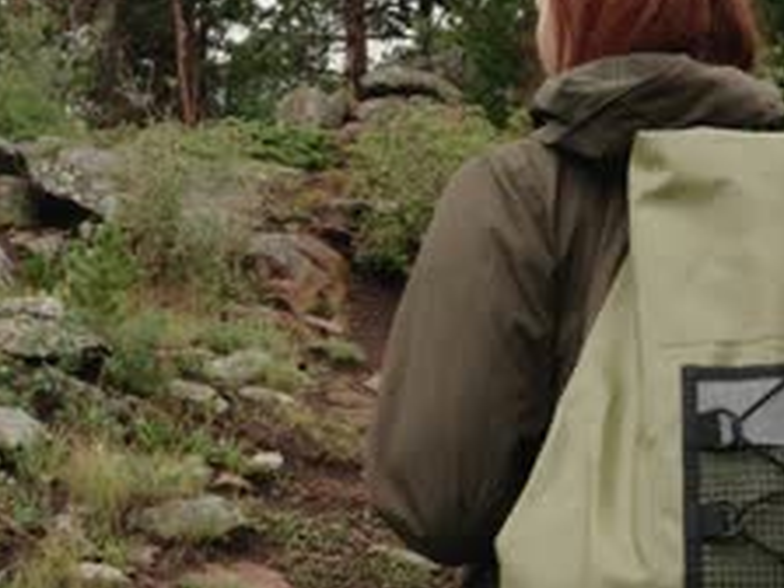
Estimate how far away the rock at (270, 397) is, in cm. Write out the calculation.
Edge pixels: (237, 390), (297, 404)
Actual size: about 40.9 cm
Size in the image = sqrt((297 - 237)^2 + (404 - 390)^2) = 62 px
Focal length: about 1240 px
Distance from the camera = focal length * actual size / size in the image = 1240 * 40.9 / 62 = 818.0 cm
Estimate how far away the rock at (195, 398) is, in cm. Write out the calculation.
Edge pixels: (170, 380), (228, 409)
Actual size: about 40.6 cm
Size in the image = sqrt((228 - 170)^2 + (409 - 380)^2) = 65 px
Distance from the camera = focal length * actual size / size in the image = 1240 * 40.6 / 65 = 774.5 cm
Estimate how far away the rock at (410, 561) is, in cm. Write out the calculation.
Edge pixels: (372, 548), (439, 568)
Actual size: about 36.2 cm
Size in the image = sqrt((439 - 372)^2 + (568 - 548)^2) = 70 px
Distance from the camera = focal length * actual size / size in the image = 1240 * 36.2 / 70 = 641.3 cm
